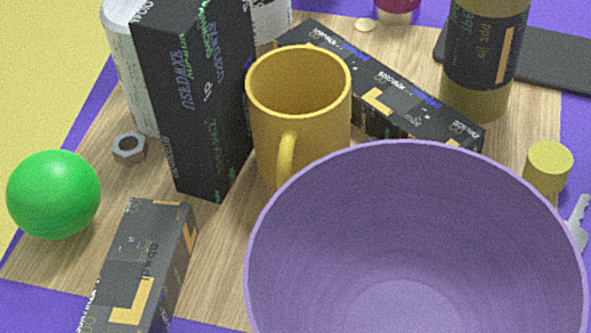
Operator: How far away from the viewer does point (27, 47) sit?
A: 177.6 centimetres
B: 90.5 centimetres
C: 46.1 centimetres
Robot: A
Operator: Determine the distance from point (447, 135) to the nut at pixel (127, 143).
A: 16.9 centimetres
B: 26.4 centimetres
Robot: B
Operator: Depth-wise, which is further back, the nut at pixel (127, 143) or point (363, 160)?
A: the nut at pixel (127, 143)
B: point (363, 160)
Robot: A
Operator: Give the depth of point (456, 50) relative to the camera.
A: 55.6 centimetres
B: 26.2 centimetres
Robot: A
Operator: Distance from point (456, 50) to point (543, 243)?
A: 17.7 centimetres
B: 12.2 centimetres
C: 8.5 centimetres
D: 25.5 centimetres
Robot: A
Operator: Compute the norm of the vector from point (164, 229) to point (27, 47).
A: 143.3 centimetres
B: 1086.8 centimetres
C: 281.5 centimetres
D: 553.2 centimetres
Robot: A
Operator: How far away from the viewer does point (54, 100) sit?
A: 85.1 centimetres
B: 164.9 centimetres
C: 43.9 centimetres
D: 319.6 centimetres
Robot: B
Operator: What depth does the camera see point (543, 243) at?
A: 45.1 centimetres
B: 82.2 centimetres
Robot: A
